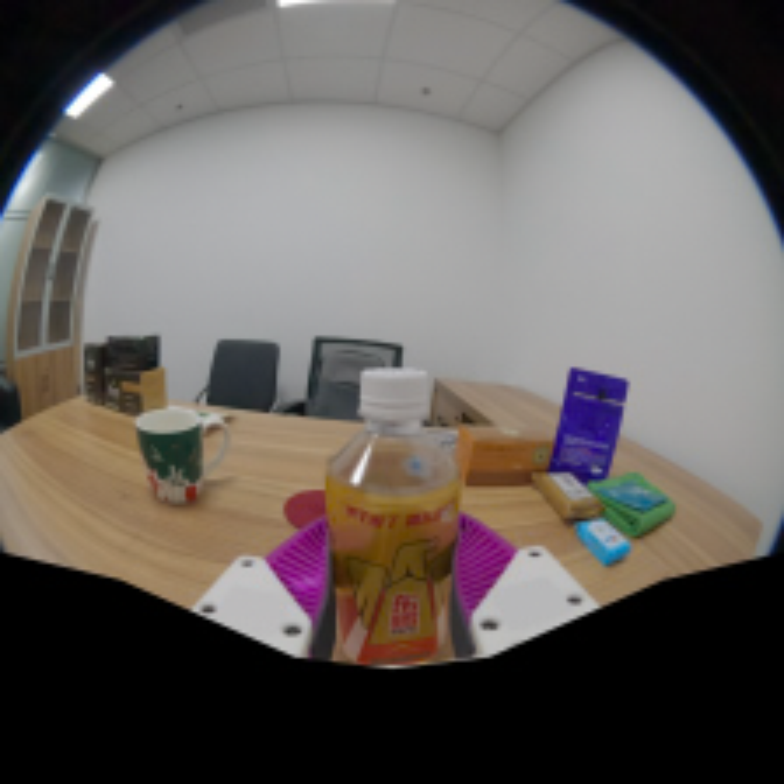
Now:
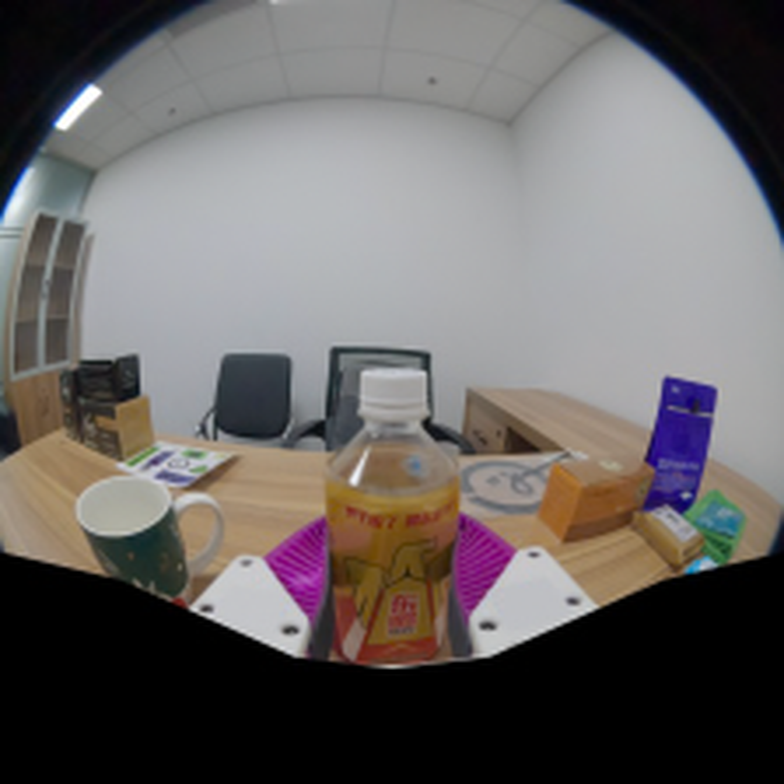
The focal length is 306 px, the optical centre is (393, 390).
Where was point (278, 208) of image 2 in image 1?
[274, 207]
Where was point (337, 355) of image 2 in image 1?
[319, 344]
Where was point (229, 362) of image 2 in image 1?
[222, 347]
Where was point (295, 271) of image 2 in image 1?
[286, 266]
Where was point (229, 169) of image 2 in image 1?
[230, 167]
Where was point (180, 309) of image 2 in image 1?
[179, 296]
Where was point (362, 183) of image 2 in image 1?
[352, 187]
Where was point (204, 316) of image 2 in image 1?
[201, 304]
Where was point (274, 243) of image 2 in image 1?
[269, 239]
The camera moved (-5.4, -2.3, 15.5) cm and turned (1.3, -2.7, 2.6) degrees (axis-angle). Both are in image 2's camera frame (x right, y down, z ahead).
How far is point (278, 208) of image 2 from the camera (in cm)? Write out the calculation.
In image 1: (274, 207)
Lens distortion: too large to triangulate
Depth by eye: about 135.5 cm
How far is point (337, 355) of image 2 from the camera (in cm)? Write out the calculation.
In image 1: (319, 344)
Lens distortion: small
Without the rotation = (319, 344) rotated by (-1.3, 2.7, -2.6) degrees = (332, 355)
Parallax in x = 332 - 337 = -5 px, too small to triangulate
Depth by eye: about 119.1 cm
